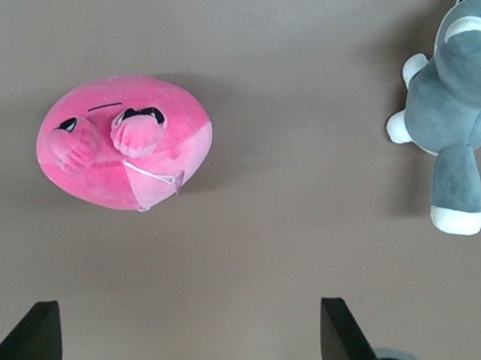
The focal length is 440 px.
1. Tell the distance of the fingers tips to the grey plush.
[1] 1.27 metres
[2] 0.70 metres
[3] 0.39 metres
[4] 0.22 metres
3
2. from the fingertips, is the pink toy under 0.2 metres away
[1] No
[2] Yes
1
